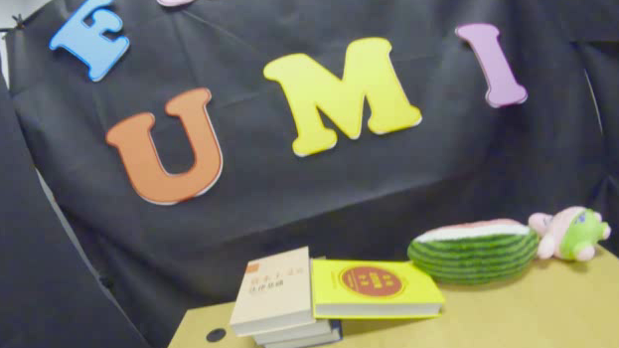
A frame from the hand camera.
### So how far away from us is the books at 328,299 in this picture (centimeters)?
55.8

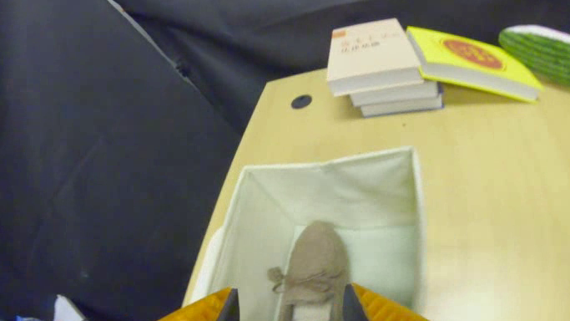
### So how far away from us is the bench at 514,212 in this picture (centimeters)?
28.1

